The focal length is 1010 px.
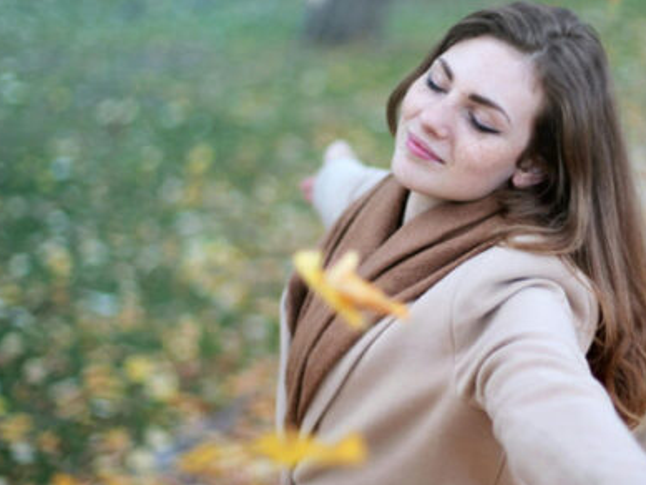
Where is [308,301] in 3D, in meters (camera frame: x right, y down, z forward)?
(-0.03, 0.12, 2.09)

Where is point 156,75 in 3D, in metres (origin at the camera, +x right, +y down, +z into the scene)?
(-1.29, -1.31, 8.12)

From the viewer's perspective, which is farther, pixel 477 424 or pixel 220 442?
pixel 220 442

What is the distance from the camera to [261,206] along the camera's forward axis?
6569 mm

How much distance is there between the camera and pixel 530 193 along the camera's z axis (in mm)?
1850

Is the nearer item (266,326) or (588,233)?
(588,233)

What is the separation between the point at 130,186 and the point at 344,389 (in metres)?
4.82

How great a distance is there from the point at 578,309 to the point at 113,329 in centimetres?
374

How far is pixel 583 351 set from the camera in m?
1.71

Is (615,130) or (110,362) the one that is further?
(110,362)

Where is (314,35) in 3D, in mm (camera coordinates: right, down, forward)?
(-68, -1860, 9125)

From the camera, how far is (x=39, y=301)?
17.2ft

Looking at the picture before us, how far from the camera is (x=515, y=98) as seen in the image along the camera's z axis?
5.84ft

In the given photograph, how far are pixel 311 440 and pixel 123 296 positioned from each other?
369cm

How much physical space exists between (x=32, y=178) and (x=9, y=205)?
35 centimetres

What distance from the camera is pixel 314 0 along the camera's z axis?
9.24m

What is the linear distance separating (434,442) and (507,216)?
425mm

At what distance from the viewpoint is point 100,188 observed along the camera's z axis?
20.9 ft

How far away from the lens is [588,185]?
1822 mm

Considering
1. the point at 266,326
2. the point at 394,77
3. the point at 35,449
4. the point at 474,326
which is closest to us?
the point at 474,326

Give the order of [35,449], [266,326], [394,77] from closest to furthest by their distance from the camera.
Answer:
1. [35,449]
2. [266,326]
3. [394,77]

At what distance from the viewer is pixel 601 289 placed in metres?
1.77

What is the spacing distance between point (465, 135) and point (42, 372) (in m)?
3.41
